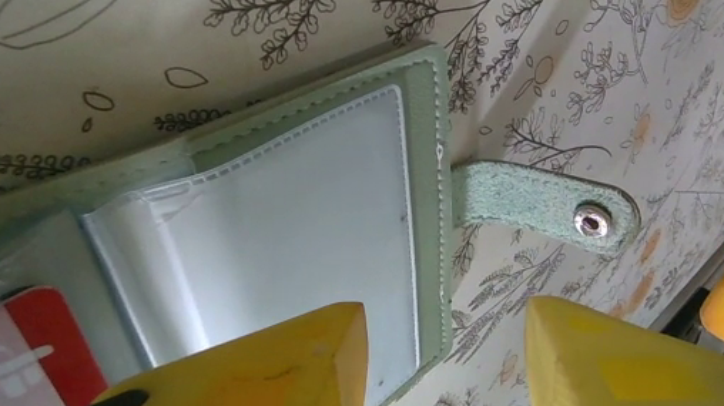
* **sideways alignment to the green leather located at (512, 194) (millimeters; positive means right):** +19
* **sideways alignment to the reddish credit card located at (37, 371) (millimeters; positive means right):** -59
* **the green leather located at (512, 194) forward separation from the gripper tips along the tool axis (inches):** 2.4
